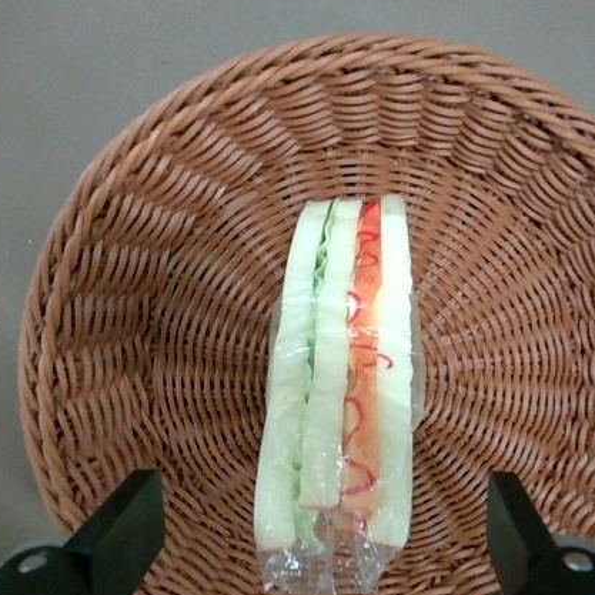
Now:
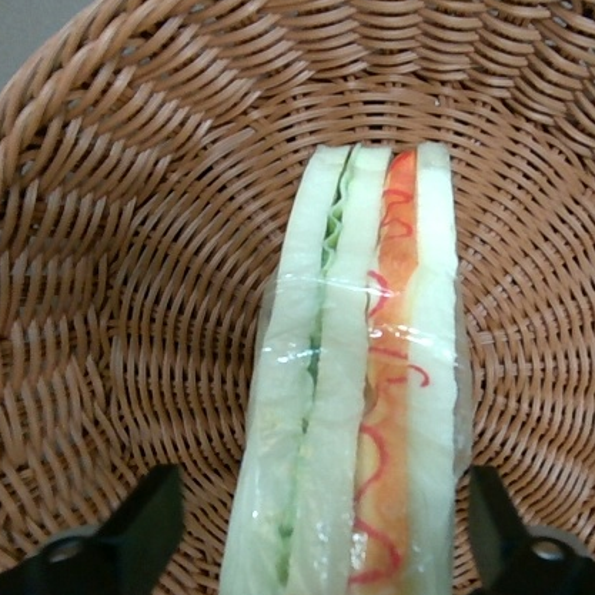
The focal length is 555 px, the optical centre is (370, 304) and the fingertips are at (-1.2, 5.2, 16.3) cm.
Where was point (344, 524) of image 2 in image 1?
[335, 454]
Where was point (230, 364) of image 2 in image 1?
[247, 373]
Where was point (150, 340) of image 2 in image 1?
[184, 358]
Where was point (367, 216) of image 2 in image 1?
[345, 251]
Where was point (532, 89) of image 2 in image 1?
[466, 149]
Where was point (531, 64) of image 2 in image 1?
[462, 133]
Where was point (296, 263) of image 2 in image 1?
[294, 288]
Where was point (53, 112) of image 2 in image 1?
[115, 190]
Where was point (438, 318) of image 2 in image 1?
[398, 321]
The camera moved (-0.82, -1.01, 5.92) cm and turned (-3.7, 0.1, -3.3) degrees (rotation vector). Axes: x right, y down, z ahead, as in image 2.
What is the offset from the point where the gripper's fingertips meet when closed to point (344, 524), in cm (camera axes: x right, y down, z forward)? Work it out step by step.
Match in image 1: (335, 454)
Lens distortion: small
Without the rotation = (335, 454) rotated by (3.7, -0.1, 3.3) degrees = (327, 414)
Shift in y = 414 - 524 = -110 px
Pixels from centre = 414 - 304 = 110 px
Depth = (focal length · move down - pixels from centre · move ahead) / shift = (555 · (-1.01) - 110 · 5.92) / (-110) = (-560.55 - 651.2) / (-110) = -1211.75 / (-110) = 11.0 cm
Right of the camera = (x - centre x) · depth / focal length = (344 - 370) · 11.0 / 555 = -0.5 cm
Down from the camera = (y - centre y) · depth / focal length = (524 - 304) · 11.0 / 555 = 4.4 cm
Offset = (right, down, depth) - fingertips = (-0.5, 4.4, 11.0) - (-1.2, 5.2, 16.3) = (0.7, -0.8, -5.3) cm
Between the fingers? no
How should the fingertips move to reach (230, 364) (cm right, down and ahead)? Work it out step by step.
Match in image 1: (247, 373)
Lens distortion: small
Without the rotation = (247, 373) rotated by (3.7, -0.1, 3.3) degrees = (244, 330)
Shift in y = 330 - 364 = -34 px
Pixels from centre = 330 - 304 = 26 px
Depth = (focal length · move down - pixels from centre · move ahead) / shift = (555 · (-1.01) - 26 · 5.92) / (-34) = (-560.55 - 153.92) / (-34) = -714.47 / (-34) = 21.0 cm
Right of the camera = (x - centre x) · depth / focal length = (230 - 370) · 21.0 / 555 = -5.3 cm
Down from the camera = (y - centre y) · depth / focal length = (364 - 304) · 21.0 / 555 = 2.3 cm
Offset = (right, down, depth) - fingertips = (-5.3, 2.3, 21.0) - (-1.2, 5.2, 16.3) = (-4.1, -2.9, 4.7) cm
Between the fingers? no
